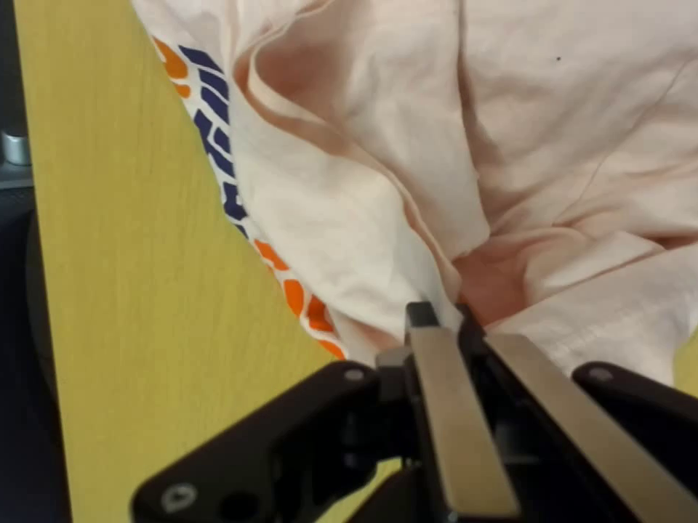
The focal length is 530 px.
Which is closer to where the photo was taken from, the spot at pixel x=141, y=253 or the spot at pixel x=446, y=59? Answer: The spot at pixel x=446, y=59, I think.
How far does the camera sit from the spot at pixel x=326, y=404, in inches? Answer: The camera is 4.2 in from the spot at pixel x=326, y=404.
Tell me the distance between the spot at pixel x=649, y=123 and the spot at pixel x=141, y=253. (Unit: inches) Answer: Approximately 11.1 in.
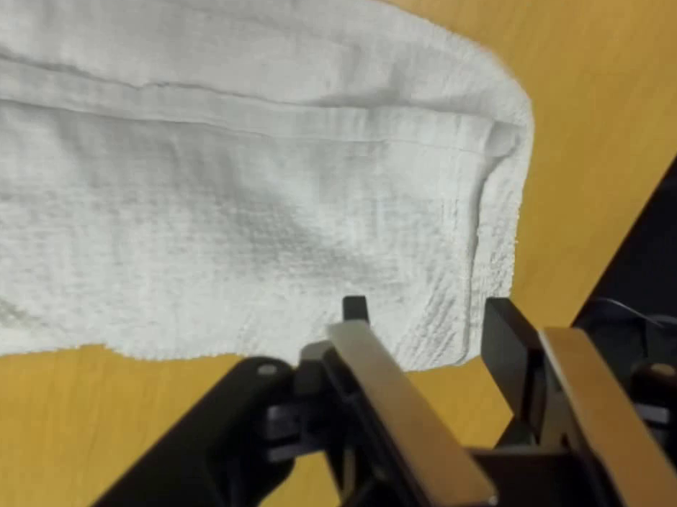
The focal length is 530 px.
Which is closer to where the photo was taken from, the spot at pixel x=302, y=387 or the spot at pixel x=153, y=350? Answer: The spot at pixel x=302, y=387, I think.
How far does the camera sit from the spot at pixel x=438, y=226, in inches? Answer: The camera is 10.9 in from the spot at pixel x=438, y=226.
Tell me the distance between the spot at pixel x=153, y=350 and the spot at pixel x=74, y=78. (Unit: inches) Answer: Approximately 4.9 in.
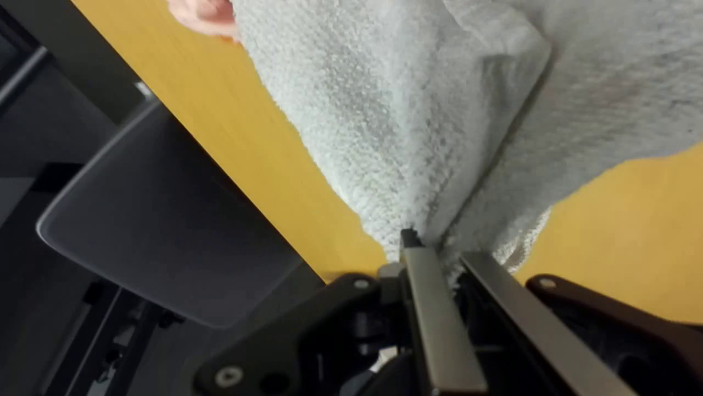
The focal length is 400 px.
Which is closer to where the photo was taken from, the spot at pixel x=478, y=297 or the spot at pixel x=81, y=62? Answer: The spot at pixel x=478, y=297, I think.
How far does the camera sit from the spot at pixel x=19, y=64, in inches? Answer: The camera is 75.5 in from the spot at pixel x=19, y=64.
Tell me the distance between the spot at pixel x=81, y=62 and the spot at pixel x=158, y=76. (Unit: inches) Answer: Approximately 74.7 in.
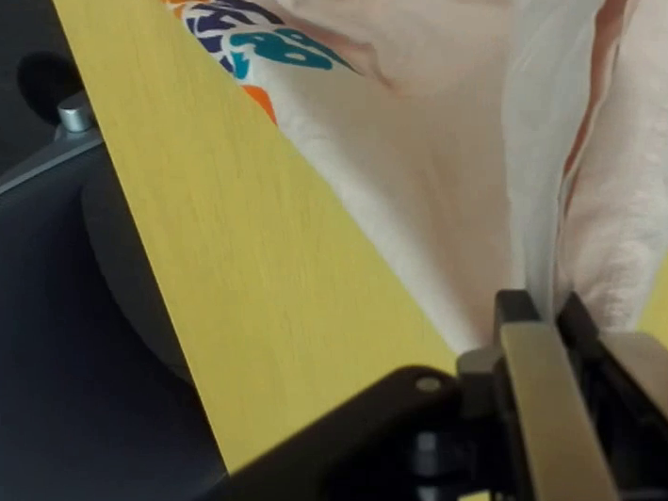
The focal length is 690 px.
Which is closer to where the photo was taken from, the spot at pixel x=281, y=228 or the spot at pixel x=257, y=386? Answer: The spot at pixel x=281, y=228, I think.
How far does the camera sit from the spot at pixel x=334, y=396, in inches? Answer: The camera is 28.1 in from the spot at pixel x=334, y=396.
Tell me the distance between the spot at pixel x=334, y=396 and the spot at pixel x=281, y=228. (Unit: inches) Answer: Approximately 8.7 in.
